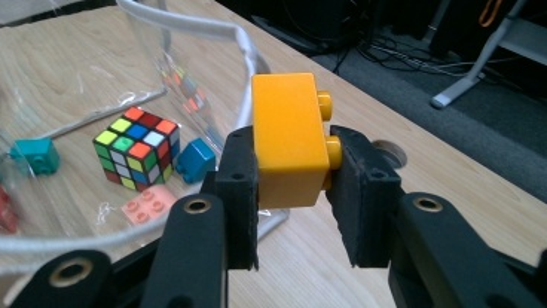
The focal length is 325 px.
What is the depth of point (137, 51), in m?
0.506
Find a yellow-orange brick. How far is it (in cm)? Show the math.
Position in the image: (287, 110)
Edge pixels: (290, 73), (299, 206)
Apparent size = √((299 - 290)² + (206 - 73)²) = 133 px
Real size ≈ 4.0 cm
Distance from the camera = focal length · real size / apparent size = 325 · 4.0 / 133 = 9.8 cm
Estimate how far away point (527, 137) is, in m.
1.517
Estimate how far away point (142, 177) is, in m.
0.300
